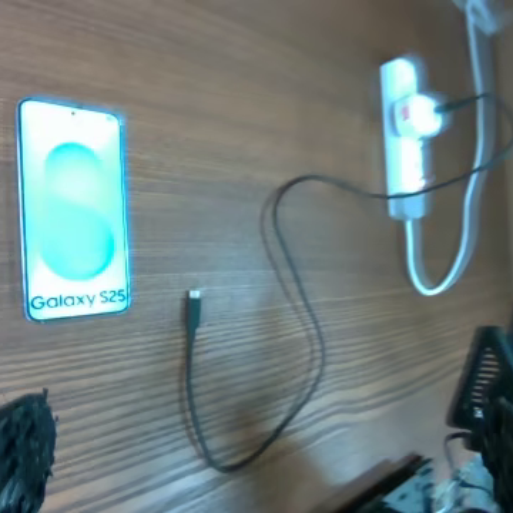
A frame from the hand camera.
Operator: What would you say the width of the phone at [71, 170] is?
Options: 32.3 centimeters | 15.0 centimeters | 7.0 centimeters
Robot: 7.0 centimeters
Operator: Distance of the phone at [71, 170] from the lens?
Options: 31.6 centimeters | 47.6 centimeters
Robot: 31.6 centimeters
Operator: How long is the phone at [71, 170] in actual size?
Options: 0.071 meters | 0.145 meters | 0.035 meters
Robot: 0.145 meters
